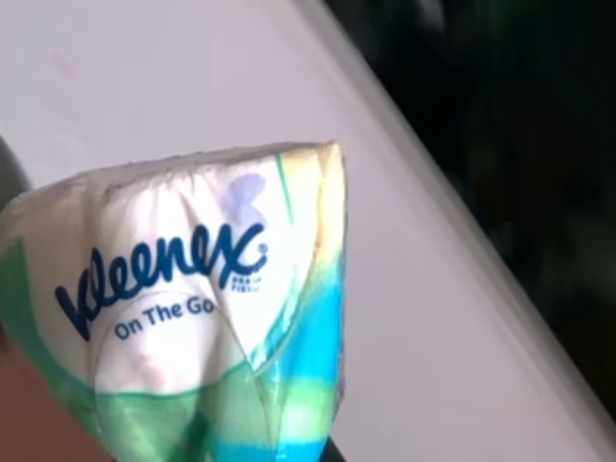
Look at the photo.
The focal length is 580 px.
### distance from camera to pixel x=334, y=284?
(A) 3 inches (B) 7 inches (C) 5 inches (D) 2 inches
(A) 3 inches

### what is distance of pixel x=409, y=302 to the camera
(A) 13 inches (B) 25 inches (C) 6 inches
(B) 25 inches

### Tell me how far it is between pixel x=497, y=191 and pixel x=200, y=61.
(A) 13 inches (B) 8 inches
(A) 13 inches

